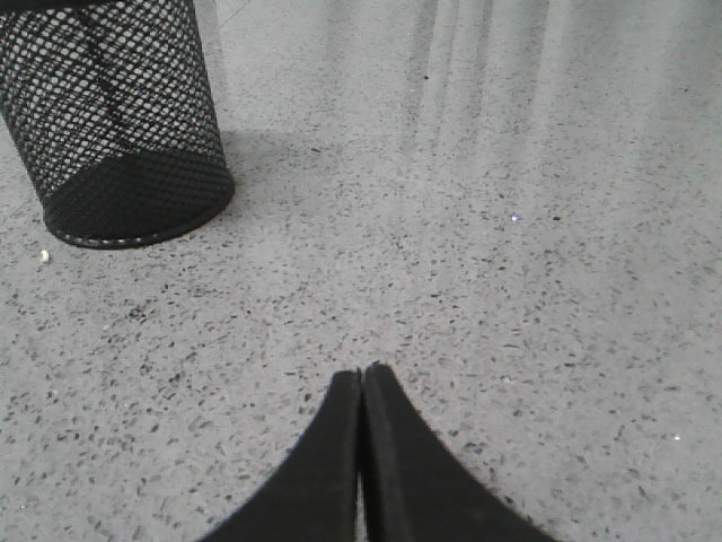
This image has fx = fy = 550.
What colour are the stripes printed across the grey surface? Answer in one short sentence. The grey surface has no printed stripes; it is covered in small dark speckles.
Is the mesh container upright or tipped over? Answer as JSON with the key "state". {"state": "upright"}
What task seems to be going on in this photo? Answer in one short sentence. No clear task is visible beyond a gripper being held over a surface near a container.
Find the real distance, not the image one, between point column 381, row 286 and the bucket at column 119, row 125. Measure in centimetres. 11.5 centimetres
